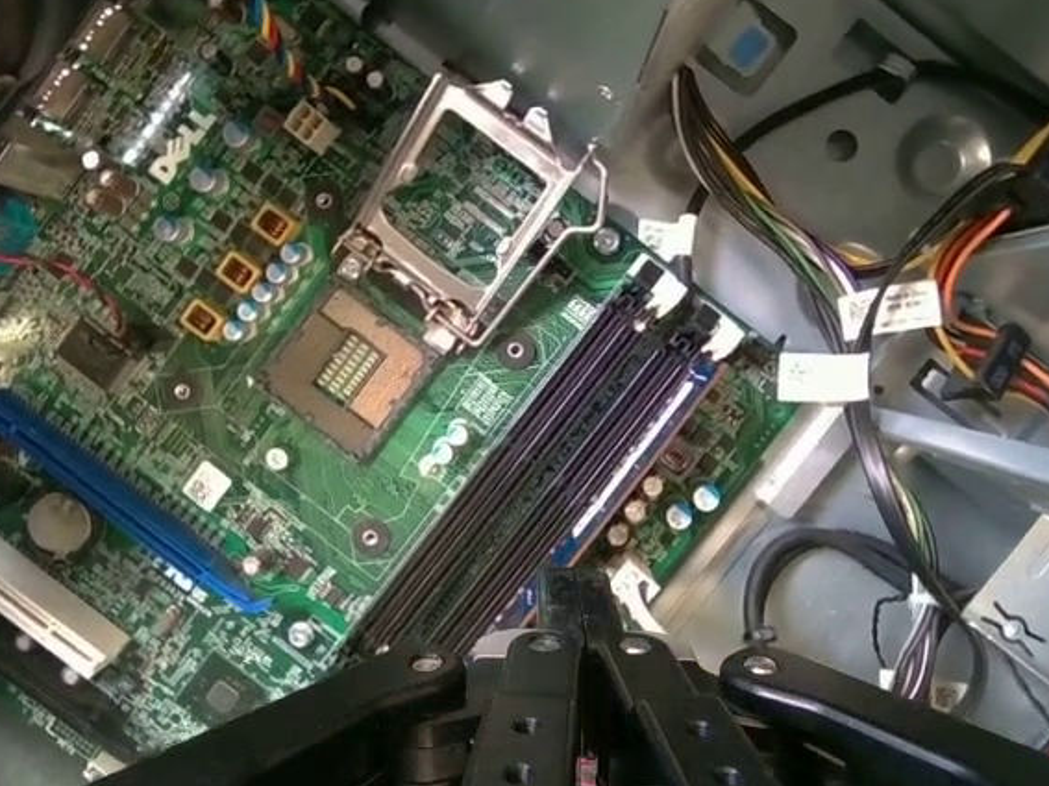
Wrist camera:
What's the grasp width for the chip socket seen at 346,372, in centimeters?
About 4 centimeters.
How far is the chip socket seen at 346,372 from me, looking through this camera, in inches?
9 inches.
